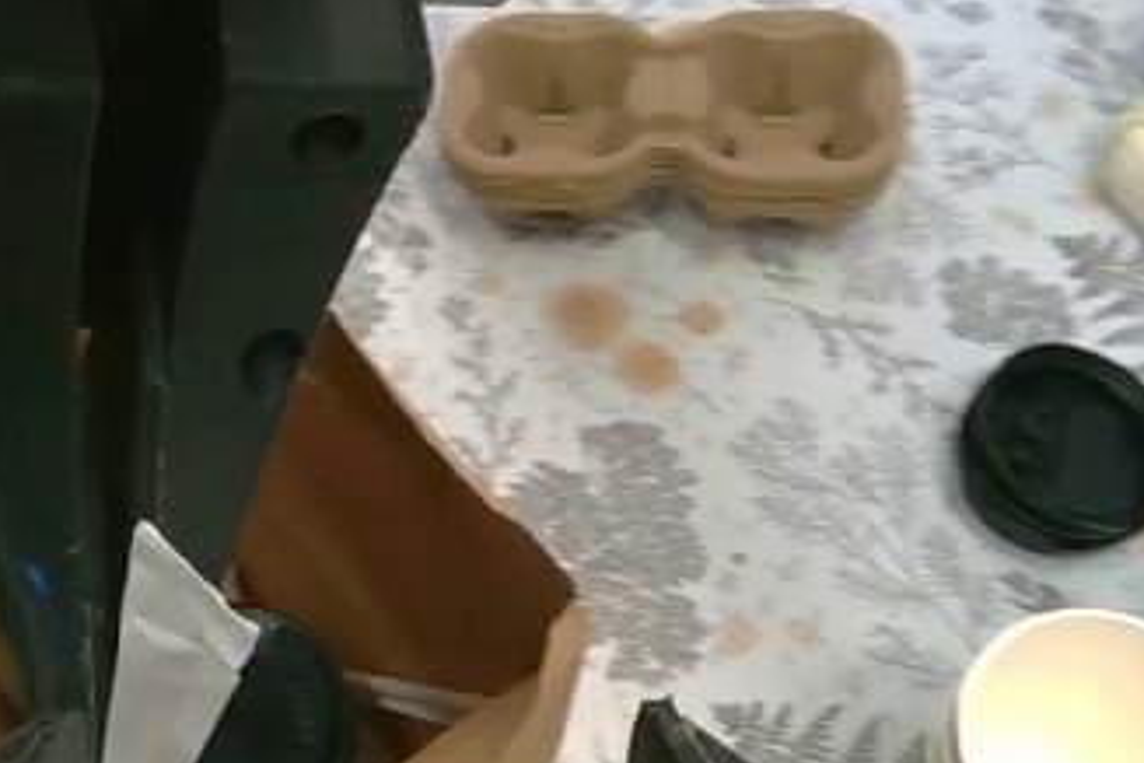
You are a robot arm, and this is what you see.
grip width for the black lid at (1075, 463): 0.088 m
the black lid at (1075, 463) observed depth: 0.587 m
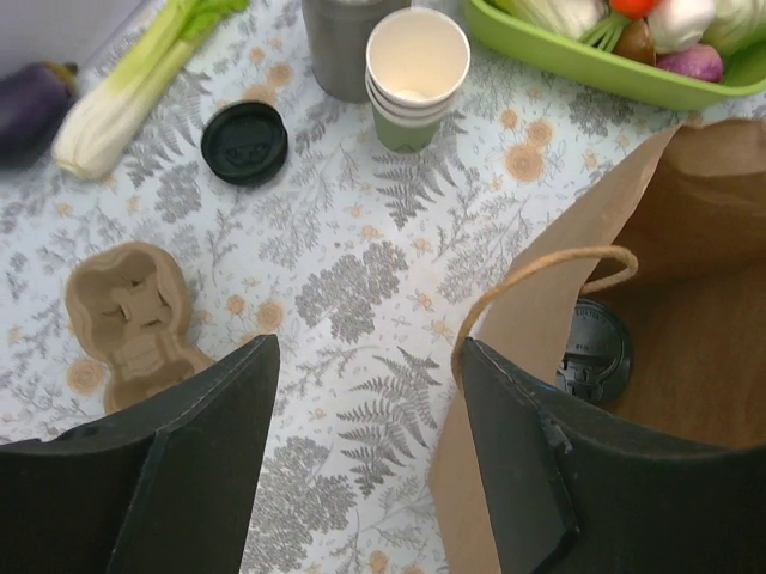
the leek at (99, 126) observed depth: 0.496 m
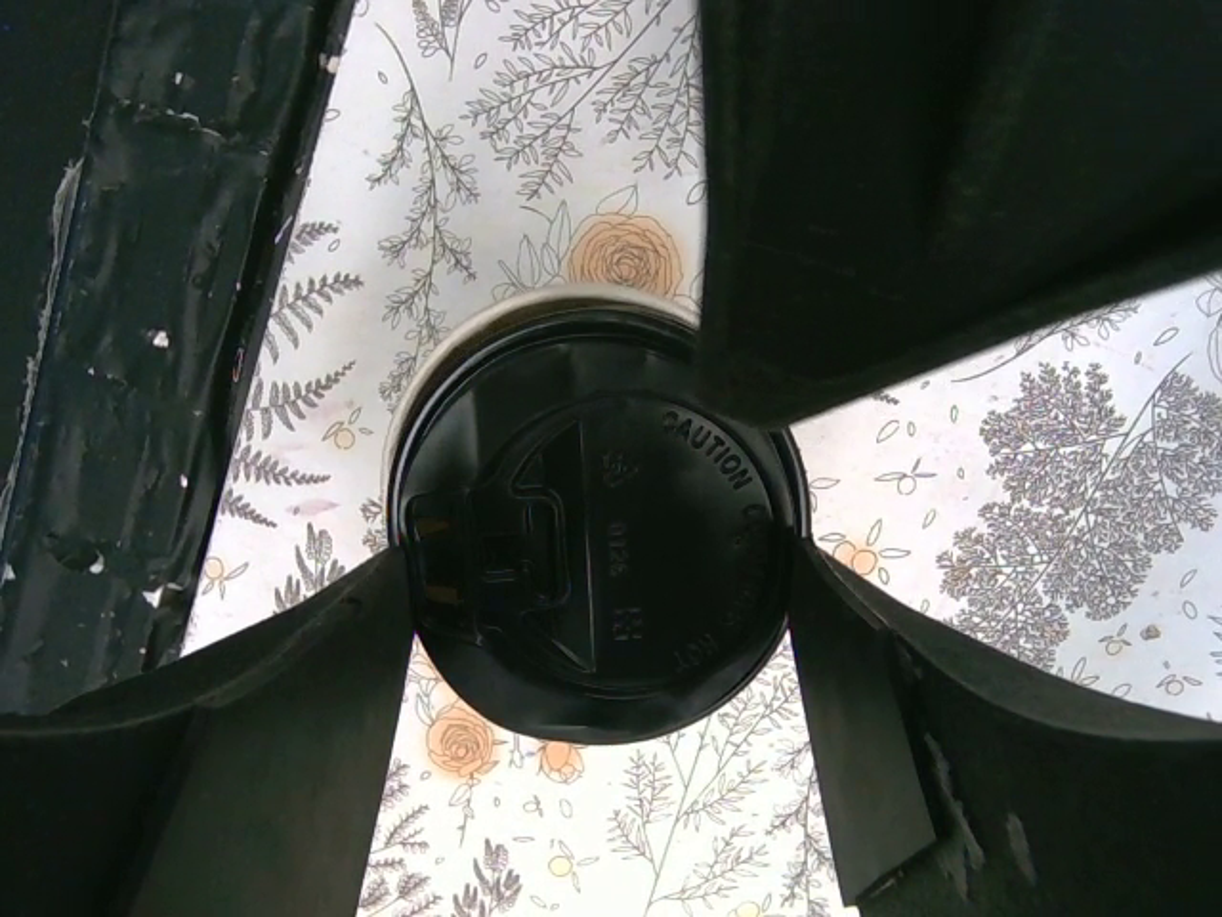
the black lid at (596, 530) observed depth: 0.143 m
